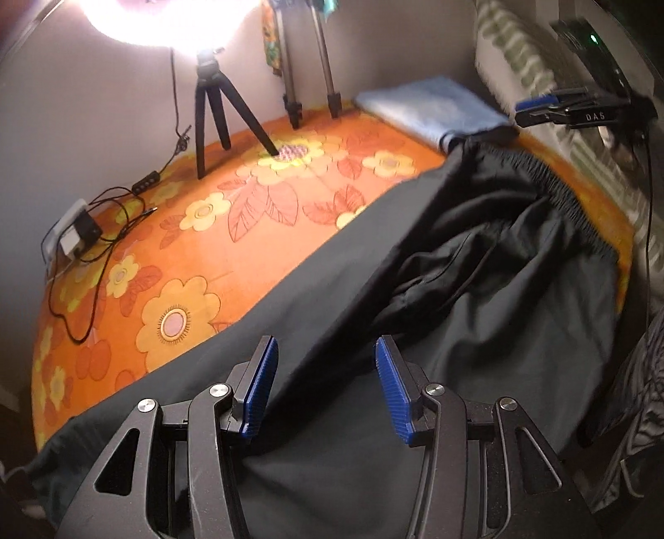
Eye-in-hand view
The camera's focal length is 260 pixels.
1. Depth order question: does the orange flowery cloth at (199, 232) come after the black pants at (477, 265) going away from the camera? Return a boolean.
True
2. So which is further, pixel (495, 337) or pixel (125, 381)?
Pixel (125, 381).
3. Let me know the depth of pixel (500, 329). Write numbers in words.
One hundred forty-five millimetres.
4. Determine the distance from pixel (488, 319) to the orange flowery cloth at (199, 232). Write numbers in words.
Two hundred eighty-eight millimetres.
